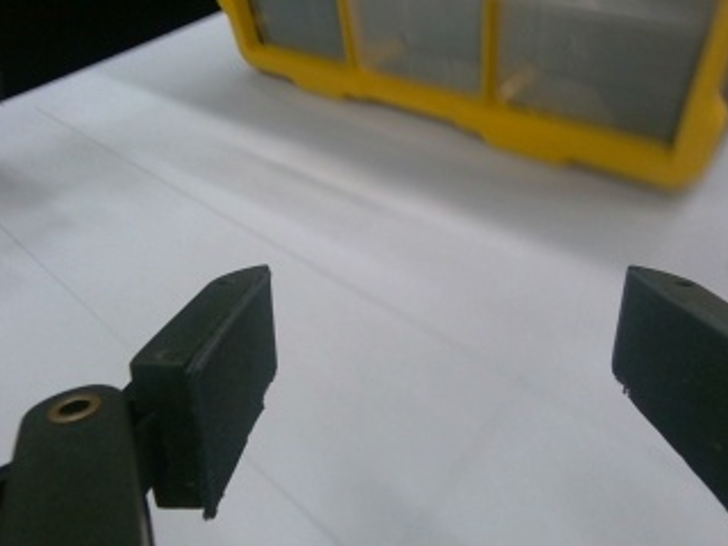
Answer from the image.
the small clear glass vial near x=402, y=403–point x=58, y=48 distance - Small clear glass vial not found
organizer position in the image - x=601, y=137
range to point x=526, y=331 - 22.4 cm
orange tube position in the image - Not in the image
